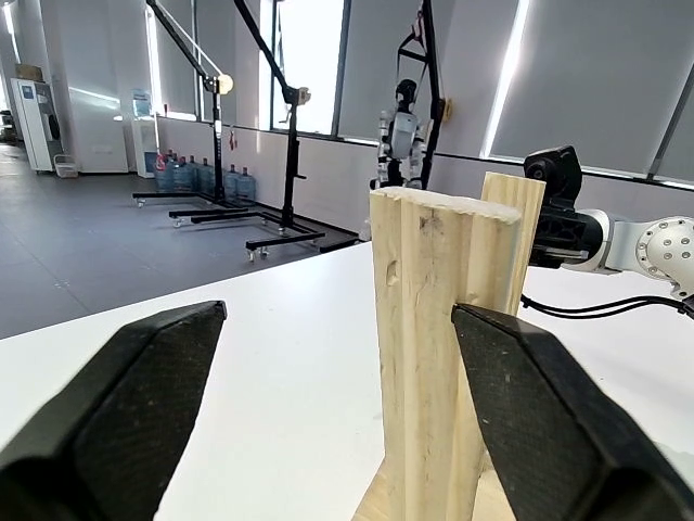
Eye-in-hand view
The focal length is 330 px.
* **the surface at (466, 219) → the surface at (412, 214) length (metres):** 0.016
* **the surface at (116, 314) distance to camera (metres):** 0.419
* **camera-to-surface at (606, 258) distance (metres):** 0.315
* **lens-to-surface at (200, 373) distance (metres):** 0.085
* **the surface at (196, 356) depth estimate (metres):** 0.083
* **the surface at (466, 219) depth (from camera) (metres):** 0.084
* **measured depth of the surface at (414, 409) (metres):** 0.126
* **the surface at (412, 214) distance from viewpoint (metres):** 0.093
